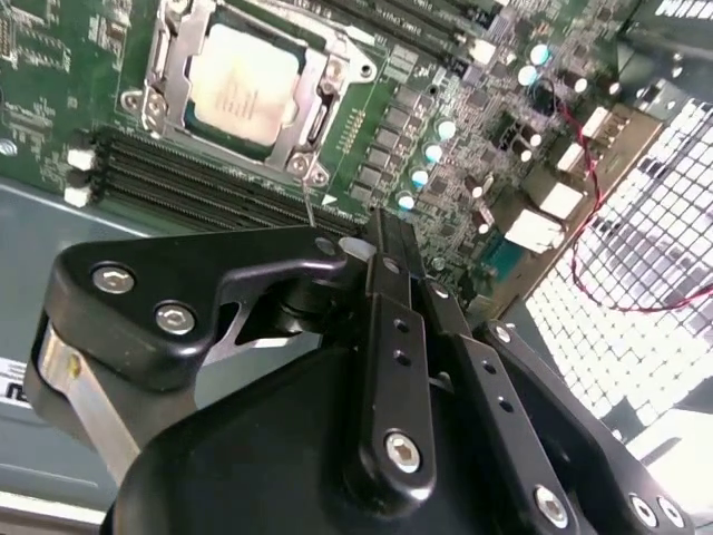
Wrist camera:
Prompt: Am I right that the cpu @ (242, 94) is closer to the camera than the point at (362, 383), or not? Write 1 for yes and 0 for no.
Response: 0

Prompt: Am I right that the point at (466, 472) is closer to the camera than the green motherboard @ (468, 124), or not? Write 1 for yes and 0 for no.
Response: 1

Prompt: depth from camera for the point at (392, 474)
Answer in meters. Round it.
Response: The camera is 0.06 m from the point at (392, 474).

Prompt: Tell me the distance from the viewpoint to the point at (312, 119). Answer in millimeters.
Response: 204 mm.

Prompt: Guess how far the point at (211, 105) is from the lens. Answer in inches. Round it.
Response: Estimated at 8 in.

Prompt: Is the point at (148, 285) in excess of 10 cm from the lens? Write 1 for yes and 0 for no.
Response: 0

